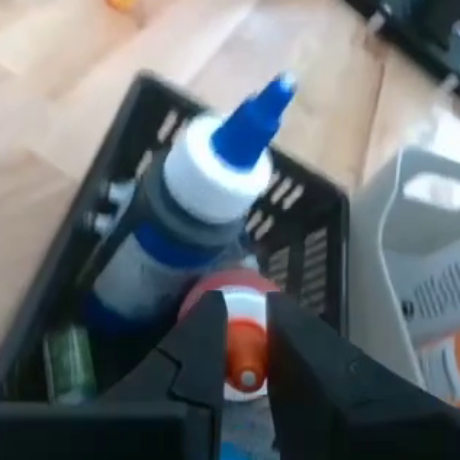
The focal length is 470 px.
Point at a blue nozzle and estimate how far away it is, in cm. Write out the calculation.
Location: (241, 140)
Edges: (240, 105), (277, 131)
Apparent span = √((277 − 240)² + (131 − 105)²) = 45 px
Actual span ≈ 1.1 cm
Distance from the camera = focal length × actual span / apparent span = 470 × 1.1 / 45 = 11.5 cm
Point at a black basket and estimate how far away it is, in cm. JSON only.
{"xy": [299, 218], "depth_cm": 22.3}
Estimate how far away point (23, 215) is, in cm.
19.7
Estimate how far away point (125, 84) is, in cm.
26.8
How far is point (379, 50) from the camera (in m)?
0.481
